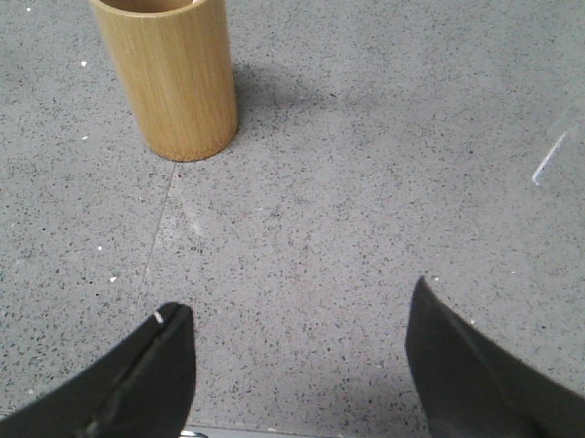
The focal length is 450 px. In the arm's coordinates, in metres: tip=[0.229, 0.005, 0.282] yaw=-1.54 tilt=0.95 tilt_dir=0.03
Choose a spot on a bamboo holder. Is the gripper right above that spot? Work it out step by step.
Bamboo holder: pixel (167, 45)
Going straight down, the gripper lands at: (305, 431)
Error right in the image ≈ -0.074 m
Error up in the image ≈ 0.190 m
Image right, in the arm's axes = (cos(yaw), sin(yaw)) = (cos(-1.54), sin(-1.54)) = (0.031, -1.000)
Image up, in the arm's axes = (-sin(yaw), cos(yaw)) = (1.000, 0.031)
Move = error right · image right + error up · image up = -0.074 · (0.031, -1.000) + 0.190 · (1.000, 0.031) = (0.188, 0.080) m
Target = tip + move = (0.229, 0.005) + (0.188, 0.080) = (0.417, 0.085) m
Distance to move = √(0.188² + 0.080²) = 0.204 m
Lined up (within 0.02 m)? 0.204 ≥ 0.02, so no
